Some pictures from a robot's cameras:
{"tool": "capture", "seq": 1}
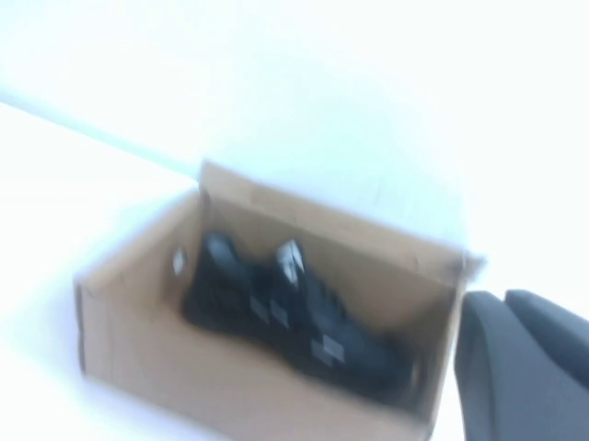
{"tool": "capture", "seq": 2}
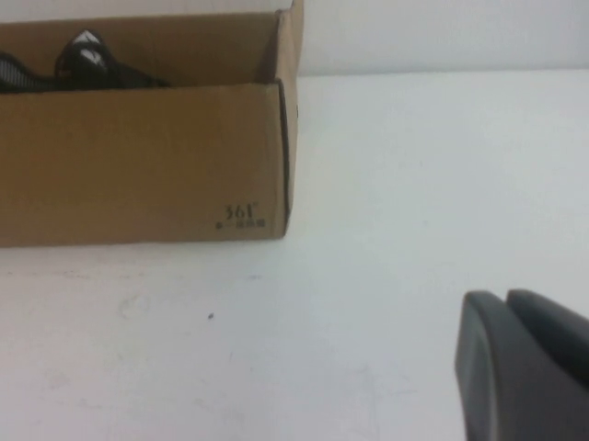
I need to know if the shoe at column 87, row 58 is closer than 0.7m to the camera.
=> Yes.
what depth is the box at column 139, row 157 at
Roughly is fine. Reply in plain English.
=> The box at column 139, row 157 sits 0.38m from the camera.
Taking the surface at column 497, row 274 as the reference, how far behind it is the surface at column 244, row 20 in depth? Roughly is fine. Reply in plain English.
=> How much farther the surface at column 244, row 20 is than the surface at column 497, row 274 from the camera: 0.15m.
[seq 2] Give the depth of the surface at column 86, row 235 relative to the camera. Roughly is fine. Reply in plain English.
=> The z-distance from the camera to the surface at column 86, row 235 is 0.42m.
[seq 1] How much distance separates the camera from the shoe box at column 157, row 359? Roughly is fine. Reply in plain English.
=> Along the camera's viewing axis, the shoe box at column 157, row 359 is 0.50m out.
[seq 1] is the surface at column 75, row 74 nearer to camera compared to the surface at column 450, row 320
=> No.
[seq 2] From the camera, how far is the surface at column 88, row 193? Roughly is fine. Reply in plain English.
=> The surface at column 88, row 193 is at a depth of 0.40m.
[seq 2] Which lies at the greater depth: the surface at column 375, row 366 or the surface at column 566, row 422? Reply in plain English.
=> Ranking the surface at column 375, row 366 and the surface at column 566, row 422 by depth, the farther comes out as the surface at column 375, row 366.
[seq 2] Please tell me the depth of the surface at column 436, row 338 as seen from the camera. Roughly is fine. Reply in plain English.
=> The distance from the camera to the surface at column 436, row 338 is 0.33m.
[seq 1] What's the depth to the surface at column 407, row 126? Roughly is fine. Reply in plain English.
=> The surface at column 407, row 126 lies at roughly 0.70m from the camera.
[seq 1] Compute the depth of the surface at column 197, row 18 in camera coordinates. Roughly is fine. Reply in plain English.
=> The surface at column 197, row 18 is at a depth of 0.74m.
